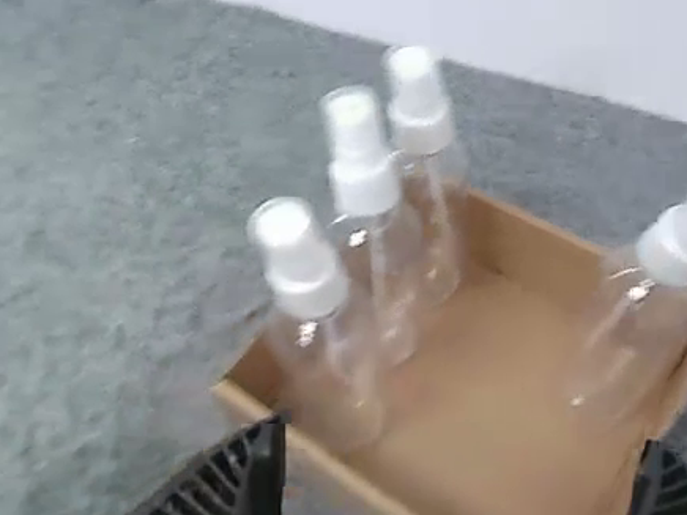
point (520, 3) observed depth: 42.6 cm
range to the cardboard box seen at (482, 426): 32.5 cm
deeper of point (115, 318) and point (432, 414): point (115, 318)
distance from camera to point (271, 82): 49.3 cm
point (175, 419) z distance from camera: 33.9 cm
